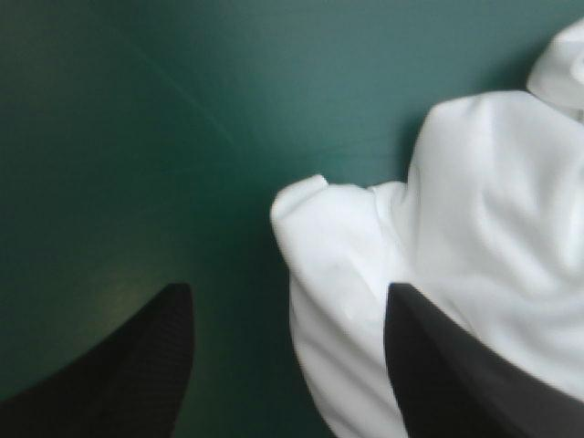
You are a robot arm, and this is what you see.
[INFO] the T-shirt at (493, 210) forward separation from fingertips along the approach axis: 5cm
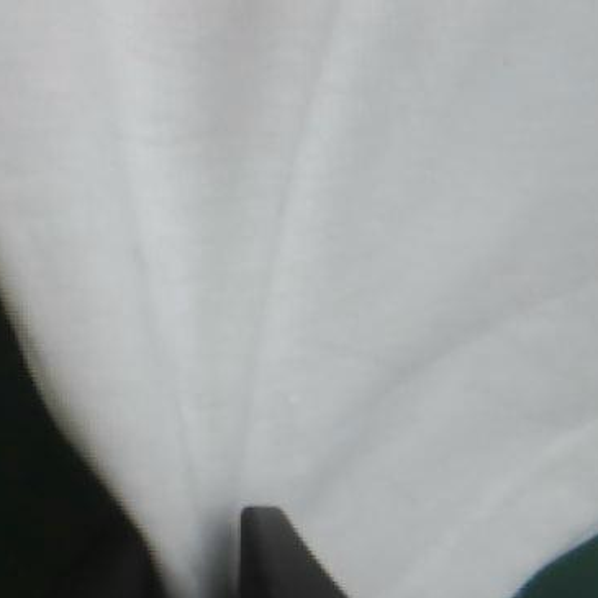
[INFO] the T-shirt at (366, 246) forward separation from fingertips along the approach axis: 5cm
